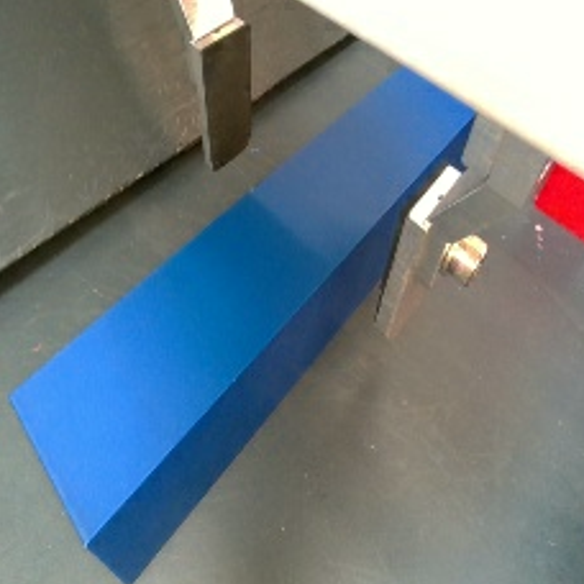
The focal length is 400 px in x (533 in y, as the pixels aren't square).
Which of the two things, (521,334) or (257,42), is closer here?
(521,334)

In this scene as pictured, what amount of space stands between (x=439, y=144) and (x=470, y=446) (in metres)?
0.085

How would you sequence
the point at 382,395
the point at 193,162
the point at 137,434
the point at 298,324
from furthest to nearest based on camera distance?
the point at 193,162 > the point at 382,395 > the point at 298,324 > the point at 137,434

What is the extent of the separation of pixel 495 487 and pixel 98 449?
12.1 centimetres

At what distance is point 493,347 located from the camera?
0.159 m

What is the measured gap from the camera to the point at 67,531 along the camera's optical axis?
0.114 meters

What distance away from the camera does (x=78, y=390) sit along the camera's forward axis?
0.097 m

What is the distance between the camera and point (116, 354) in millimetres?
103

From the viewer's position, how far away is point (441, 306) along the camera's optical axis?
0.167 meters

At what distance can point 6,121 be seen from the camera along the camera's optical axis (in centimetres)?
14.5

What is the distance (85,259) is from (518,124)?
0.516 ft

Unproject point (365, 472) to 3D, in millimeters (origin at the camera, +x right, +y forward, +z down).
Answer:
(24, 131, 44)

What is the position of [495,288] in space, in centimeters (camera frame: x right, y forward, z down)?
(8.7, 17.4, -0.1)

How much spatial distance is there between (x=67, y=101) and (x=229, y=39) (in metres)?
0.074

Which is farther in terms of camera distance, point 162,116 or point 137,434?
point 162,116

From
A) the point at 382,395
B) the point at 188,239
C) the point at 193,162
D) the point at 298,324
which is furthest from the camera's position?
the point at 193,162

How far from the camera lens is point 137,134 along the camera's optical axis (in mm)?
175

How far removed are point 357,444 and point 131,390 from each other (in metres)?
0.075

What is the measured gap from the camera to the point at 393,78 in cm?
17.8

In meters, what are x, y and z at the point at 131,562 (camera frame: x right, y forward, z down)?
(-0.042, 0.103, 0.053)

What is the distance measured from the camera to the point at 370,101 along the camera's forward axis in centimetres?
16.9

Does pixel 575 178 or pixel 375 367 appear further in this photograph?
pixel 575 178

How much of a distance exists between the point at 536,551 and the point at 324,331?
83 millimetres
